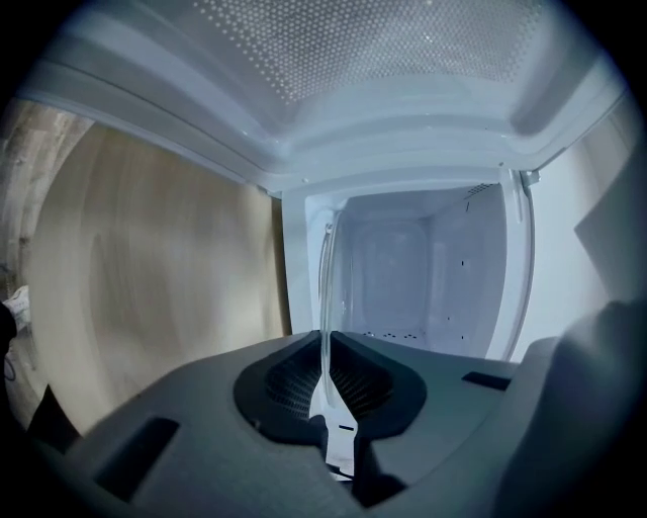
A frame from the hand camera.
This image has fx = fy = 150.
> Give me the range from the camera to pixel 302,320. Tell me briefly.
Around 15.1 centimetres.
> What's the camera's distance to pixel 239,170? Tell me briefly.
Looks like 9.7 centimetres.
> Say the depth of pixel 211,231. Tell me briefly.
That's 9.6 centimetres.
> Pixel 213,170 vs pixel 365,365: how much deeper into the scene is the first? Tell me briefly.
Around 2.2 centimetres, I think.
